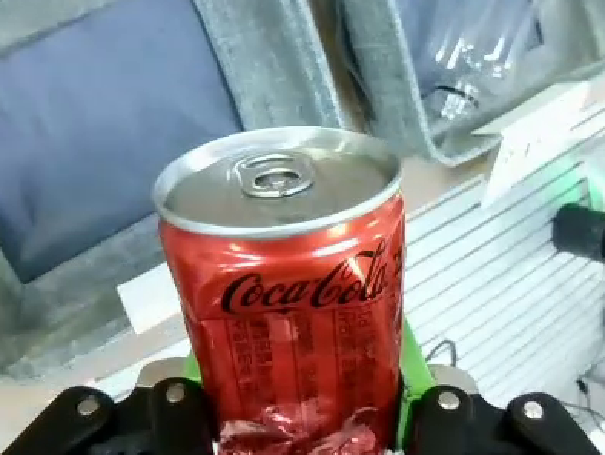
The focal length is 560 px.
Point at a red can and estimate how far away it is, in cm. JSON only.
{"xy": [284, 225], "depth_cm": 9.6}
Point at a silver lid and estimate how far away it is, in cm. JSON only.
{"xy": [281, 182], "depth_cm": 11.2}
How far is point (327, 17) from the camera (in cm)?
43.9
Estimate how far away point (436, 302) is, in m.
0.72
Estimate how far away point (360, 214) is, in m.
0.10
